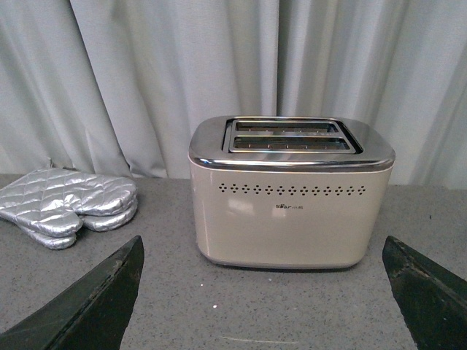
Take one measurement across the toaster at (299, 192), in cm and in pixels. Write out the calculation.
Real size ≈ 23.0 cm
Edges: (193, 191), (383, 194)
Size in the image = sqrt((383 - 193)^2 + (194 - 191)^2) = 190 px
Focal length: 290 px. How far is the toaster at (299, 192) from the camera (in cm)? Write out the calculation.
Depth = focal length * real size / size in the image = 290 * 23.0 / 190 = 35.1 cm
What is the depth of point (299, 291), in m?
0.386
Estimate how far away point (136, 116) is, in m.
0.554
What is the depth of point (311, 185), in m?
0.335
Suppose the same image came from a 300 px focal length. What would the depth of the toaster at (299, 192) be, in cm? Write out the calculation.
Depth = focal length * real size / size in the image = 300 * 23.0 / 190 = 36.3 cm
